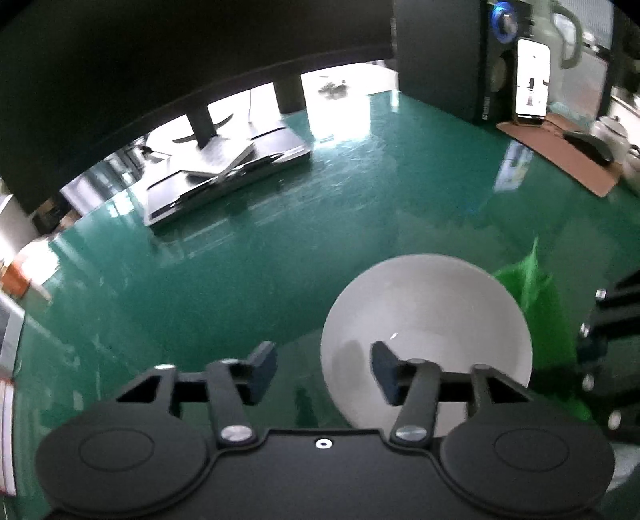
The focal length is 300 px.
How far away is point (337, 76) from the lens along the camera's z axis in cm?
62.7

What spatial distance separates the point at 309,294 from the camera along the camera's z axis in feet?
0.743

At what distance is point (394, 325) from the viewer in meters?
0.161

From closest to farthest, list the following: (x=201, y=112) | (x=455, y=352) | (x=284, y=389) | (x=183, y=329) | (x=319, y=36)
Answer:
(x=455, y=352) < (x=284, y=389) < (x=183, y=329) < (x=319, y=36) < (x=201, y=112)

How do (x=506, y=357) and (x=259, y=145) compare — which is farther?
(x=259, y=145)

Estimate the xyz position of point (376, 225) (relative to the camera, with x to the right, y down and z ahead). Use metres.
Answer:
(0.046, -0.046, 0.262)

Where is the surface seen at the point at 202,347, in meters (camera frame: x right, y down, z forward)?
(-0.094, 0.053, 0.210)

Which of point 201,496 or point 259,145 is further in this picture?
point 259,145

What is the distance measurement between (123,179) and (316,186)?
1984 mm

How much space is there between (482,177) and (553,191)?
0.321ft

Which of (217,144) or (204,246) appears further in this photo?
(217,144)

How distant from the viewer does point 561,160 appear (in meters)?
0.301

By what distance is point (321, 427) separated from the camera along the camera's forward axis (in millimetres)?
165

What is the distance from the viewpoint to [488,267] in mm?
219

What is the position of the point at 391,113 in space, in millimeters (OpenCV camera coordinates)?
(105, -258, 412)

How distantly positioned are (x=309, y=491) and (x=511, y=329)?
132 mm

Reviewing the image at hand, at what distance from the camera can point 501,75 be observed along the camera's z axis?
12.56 inches

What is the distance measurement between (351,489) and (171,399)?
5.6 centimetres

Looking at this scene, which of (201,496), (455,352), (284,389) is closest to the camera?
(201,496)

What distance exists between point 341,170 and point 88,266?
13.47 inches

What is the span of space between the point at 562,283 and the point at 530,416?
0.212 metres

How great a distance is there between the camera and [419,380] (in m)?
0.085

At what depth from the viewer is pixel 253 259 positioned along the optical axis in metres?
0.256
